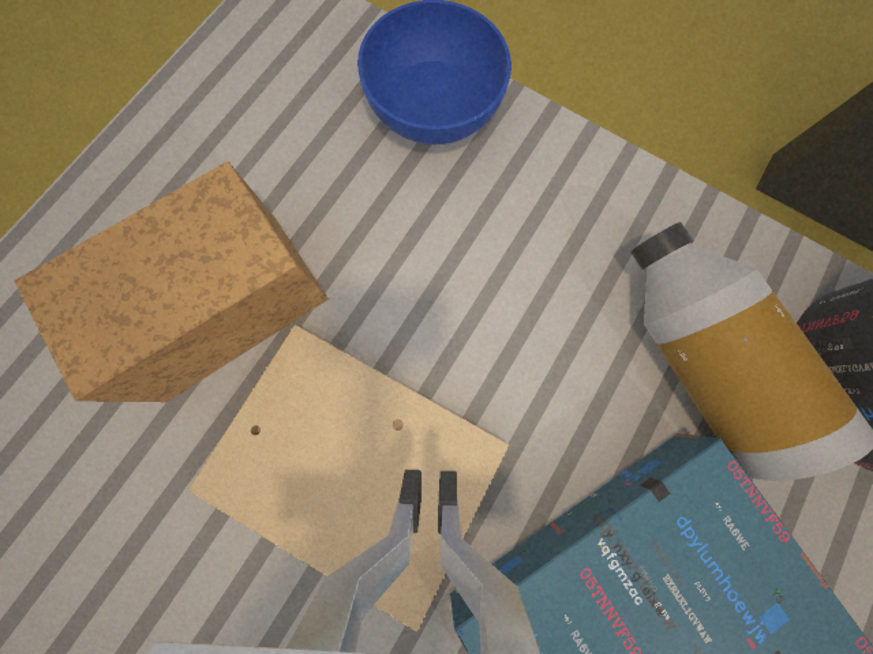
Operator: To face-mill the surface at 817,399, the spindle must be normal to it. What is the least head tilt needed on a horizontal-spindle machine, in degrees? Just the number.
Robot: 88
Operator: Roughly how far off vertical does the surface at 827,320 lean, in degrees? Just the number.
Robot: 3
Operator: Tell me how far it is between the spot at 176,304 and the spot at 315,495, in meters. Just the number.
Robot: 0.122
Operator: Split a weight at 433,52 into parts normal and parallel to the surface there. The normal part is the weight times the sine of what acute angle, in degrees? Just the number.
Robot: 47
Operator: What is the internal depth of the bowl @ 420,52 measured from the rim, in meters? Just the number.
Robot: 0.030
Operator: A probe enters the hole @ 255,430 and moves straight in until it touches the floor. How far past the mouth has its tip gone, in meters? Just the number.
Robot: 0.009
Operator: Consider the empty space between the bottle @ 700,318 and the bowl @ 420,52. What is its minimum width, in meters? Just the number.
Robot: 0.120
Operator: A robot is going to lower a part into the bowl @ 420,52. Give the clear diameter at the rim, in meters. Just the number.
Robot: 0.092
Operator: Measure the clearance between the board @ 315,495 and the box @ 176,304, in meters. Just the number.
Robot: 0.006
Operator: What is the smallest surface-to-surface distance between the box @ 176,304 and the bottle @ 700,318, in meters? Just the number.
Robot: 0.186
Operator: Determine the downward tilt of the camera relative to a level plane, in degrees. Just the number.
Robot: 78
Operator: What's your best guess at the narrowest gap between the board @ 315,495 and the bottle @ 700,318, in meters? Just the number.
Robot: 0.104
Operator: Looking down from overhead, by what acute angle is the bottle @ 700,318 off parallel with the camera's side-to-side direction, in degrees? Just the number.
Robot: 62
